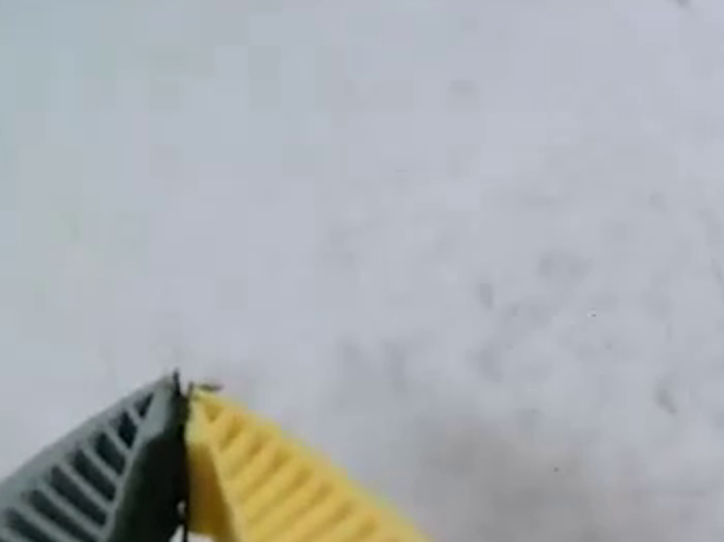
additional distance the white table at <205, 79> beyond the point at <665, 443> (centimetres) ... 5.6
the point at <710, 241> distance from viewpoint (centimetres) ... 30.6
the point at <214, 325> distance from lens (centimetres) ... 27.5
